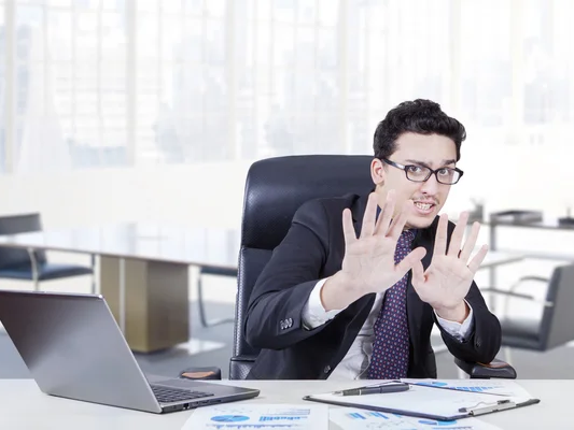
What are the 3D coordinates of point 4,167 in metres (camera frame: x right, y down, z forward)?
(-2.07, -0.35, 7.74)

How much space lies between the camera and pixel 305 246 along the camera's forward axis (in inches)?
106

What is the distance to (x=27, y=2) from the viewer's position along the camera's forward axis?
794 cm

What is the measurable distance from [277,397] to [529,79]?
1042 cm

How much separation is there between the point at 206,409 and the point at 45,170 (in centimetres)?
626

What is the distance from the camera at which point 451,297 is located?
2.32 metres

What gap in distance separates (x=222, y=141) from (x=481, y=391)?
7.55m

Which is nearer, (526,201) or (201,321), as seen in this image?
(201,321)

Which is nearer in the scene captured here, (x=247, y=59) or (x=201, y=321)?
(x=201, y=321)

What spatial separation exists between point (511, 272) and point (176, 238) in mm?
4206

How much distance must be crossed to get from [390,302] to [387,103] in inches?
341

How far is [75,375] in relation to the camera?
81.3 inches

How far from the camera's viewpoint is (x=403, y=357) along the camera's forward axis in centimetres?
268

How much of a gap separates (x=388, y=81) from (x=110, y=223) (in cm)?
403

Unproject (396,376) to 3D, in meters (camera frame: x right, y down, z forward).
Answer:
(0.28, 0.41, 2.68)

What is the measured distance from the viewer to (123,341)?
1.92 metres

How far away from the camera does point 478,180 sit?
12.1 metres

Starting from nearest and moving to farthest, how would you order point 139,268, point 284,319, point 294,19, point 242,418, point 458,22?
point 242,418 < point 284,319 < point 139,268 < point 294,19 < point 458,22

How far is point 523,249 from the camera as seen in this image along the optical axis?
10298 millimetres

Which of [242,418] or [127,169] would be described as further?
[127,169]

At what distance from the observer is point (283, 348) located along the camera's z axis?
8.52ft

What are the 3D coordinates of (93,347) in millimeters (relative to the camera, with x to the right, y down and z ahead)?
(-364, 250, 1982)

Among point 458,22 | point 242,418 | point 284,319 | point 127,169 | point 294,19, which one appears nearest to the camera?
point 242,418
